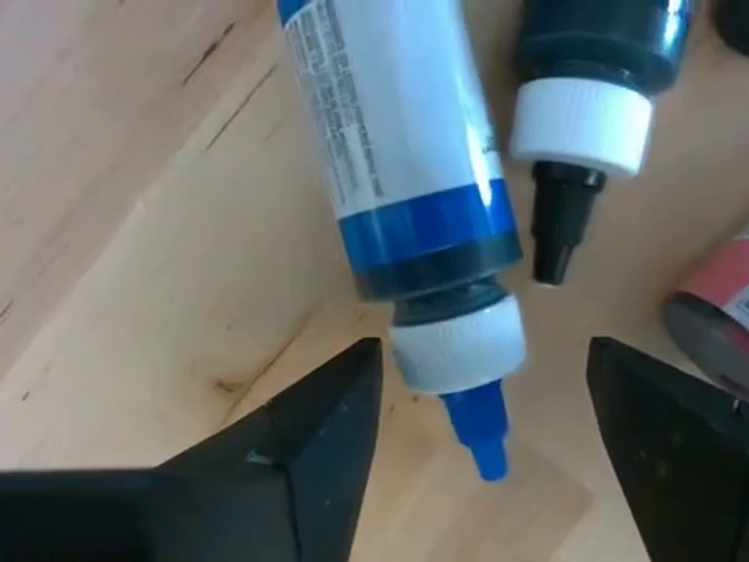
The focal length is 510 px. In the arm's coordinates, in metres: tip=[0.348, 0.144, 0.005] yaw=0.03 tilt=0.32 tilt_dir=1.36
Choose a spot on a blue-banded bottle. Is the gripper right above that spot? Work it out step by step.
Blue-banded bottle: at (406, 142)
Spot straight below the gripper: (497, 366)
Offset right in the picture ≈ -0.019 m
Offset up in the picture ≈ 0.043 m
Picture right, in the arm's axes = (cos(yaw), sin(yaw)) = (cos(0.03), sin(0.03)) = (1.000, 0.030)
Picture up, in the arm's axes = (-sin(yaw), cos(yaw)) = (-0.030, 1.000)
Move = offset right * picture right + offset up * picture up = -0.019 * (1.000, 0.030) + 0.043 * (-0.030, 1.000) = (-0.020, 0.042) m
New position = tip + move = (0.348, 0.144) + (-0.020, 0.042) = (0.328, 0.186) m
Distance to move = sqrt((-0.020)^2 + 0.042^2) = 0.047 m
Lined up (within 0.02 m)? 0.047 >= 0.02, so no
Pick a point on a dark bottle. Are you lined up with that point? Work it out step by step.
Dark bottle: at (599, 49)
Spot straight below the gripper: (497, 366)
Offset right in the picture ≈ 0.018 m
Offset up in the picture ≈ 0.063 m
Picture right, in the arm's axes = (cos(yaw), sin(yaw)) = (cos(0.03), sin(0.03)) = (1.000, 0.030)
Picture up, in the arm's axes = (-sin(yaw), cos(yaw)) = (-0.030, 1.000)
Move = offset right * picture right + offset up * picture up = 0.018 * (1.000, 0.030) + 0.063 * (-0.030, 1.000) = (0.016, 0.064) m
New position = tip + move = (0.348, 0.144) + (0.016, 0.064) = (0.364, 0.208) m
Distance to move = sqrt(0.016^2 + 0.064^2) = 0.066 m
Lined up (within 0.02 m)? 0.066 >= 0.02, so no
